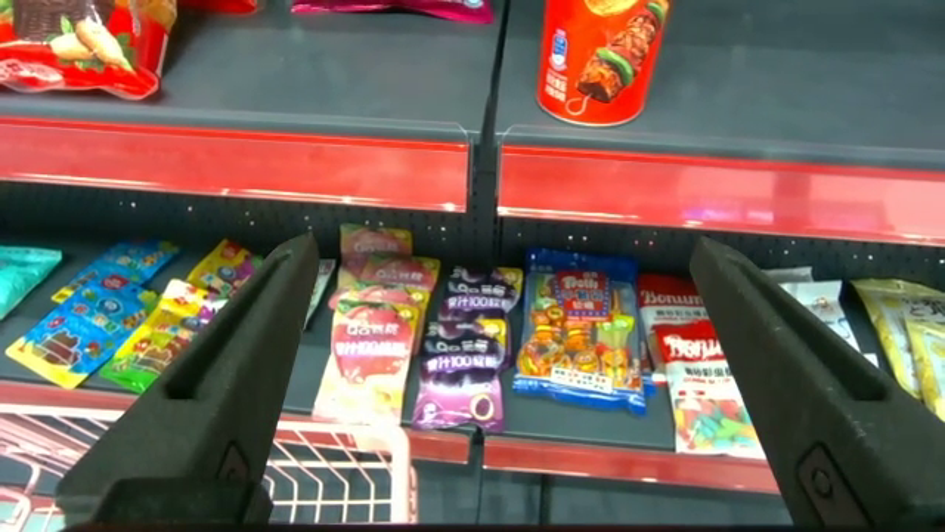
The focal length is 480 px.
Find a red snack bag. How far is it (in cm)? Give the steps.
Pixel: (710, 414)
Endpoints: (695, 322), (720, 453)
Span in the image = √((720 − 695)² + (453 − 322)²) = 133 px
Real span ≈ 16.0 cm
Distance from the camera = focal length × real span / span in the image = 480 × 16.0 / 133 = 57.7 cm
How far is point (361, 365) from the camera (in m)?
0.605
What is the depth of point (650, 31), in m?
0.249
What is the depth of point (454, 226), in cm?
72.6
